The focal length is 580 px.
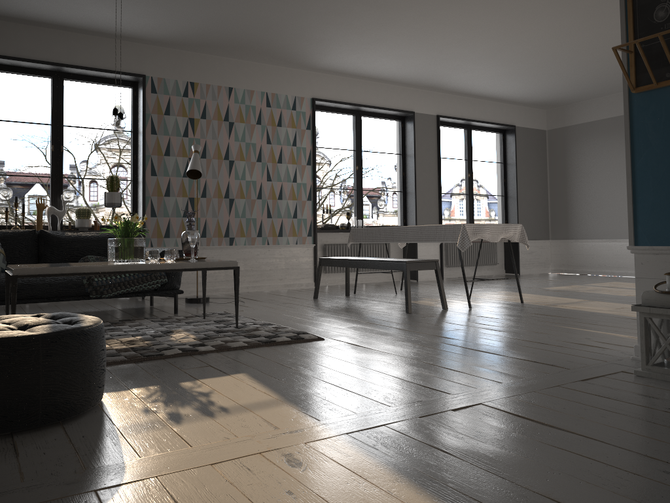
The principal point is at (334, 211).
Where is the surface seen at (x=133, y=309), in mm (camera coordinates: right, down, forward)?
(-1969, 951, 5646)

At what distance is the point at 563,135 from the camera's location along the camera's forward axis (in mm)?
10401

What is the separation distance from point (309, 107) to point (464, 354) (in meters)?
5.39

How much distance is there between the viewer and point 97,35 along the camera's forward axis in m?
6.56

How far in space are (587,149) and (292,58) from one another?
18.3 feet

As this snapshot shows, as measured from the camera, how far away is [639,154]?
10.0 feet

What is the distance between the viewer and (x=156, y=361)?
10.4 ft

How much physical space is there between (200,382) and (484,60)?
629 cm

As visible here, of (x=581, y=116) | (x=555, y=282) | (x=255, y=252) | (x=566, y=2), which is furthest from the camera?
(x=581, y=116)

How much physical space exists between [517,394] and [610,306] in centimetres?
351

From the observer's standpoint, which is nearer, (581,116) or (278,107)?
(278,107)

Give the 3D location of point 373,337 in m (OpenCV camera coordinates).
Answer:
(0.26, 0.83, 3.84)

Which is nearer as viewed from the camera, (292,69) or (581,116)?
(292,69)

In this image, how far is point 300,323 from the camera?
15.0ft

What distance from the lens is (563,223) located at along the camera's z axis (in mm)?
10385

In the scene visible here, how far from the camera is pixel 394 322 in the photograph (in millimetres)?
4528

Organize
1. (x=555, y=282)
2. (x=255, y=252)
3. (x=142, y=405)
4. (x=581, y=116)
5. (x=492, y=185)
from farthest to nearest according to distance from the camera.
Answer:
(x=492, y=185), (x=581, y=116), (x=555, y=282), (x=255, y=252), (x=142, y=405)

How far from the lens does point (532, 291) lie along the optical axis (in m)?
6.93

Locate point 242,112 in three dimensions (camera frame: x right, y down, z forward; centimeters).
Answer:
(-120, -129, 749)

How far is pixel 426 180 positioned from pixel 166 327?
18.5 feet

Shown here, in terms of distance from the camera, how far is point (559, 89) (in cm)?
923

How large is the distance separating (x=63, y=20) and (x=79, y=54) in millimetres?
452

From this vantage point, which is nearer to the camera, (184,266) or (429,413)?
(429,413)
